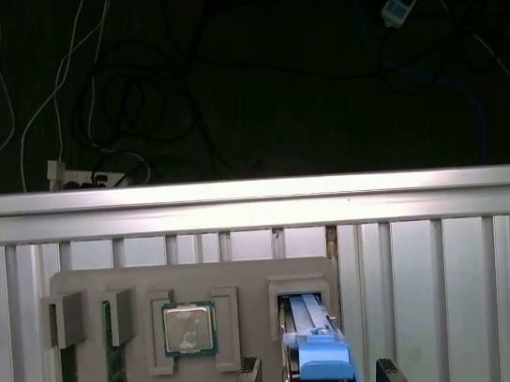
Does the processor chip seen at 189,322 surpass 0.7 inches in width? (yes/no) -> yes
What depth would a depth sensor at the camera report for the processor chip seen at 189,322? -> 10.1 inches
